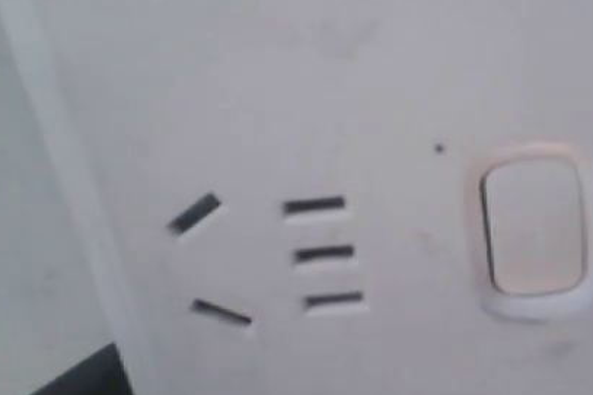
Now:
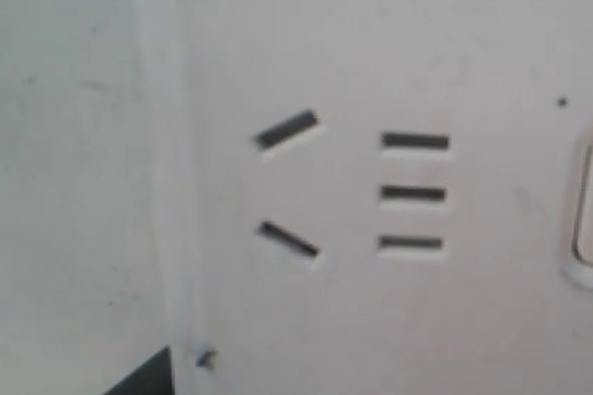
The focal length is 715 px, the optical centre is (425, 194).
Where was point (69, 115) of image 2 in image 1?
[94, 298]
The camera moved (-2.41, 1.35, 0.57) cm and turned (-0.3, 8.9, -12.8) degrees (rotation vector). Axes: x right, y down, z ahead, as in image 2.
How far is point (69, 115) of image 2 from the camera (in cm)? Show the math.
Match in image 1: (94, 298)
Lens distortion: small
Corrected for the turn = (94, 298) rotated by (0.3, -8.9, 12.8) degrees = (-68, 208)
Shift in x = -68 - 69 = -137 px
Pixels from centre = -68 - 425 = -493 px
Depth = (focal length · move right - pixels from centre · move ahead) / shift = (715 · (-2.41) - (-493) · 0.57) / (-137) = (-1723.15 - (-281.01)) / (-137) = -1442.14 / (-137) = 10.5 cm
